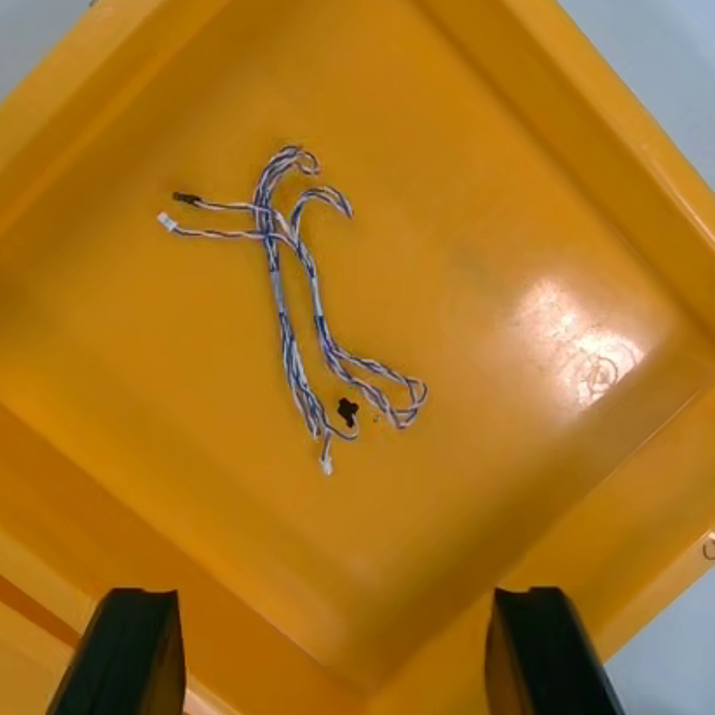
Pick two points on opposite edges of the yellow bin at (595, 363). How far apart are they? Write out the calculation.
True size ≈ 30.1 cm
Edges: (37, 598), (614, 77)
Apparent size = sqrt((614 - 37)^2 + (598 - 77)^2) = 777 px
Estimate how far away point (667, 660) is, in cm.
39.2
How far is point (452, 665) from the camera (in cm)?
34.3
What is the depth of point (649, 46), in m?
0.33
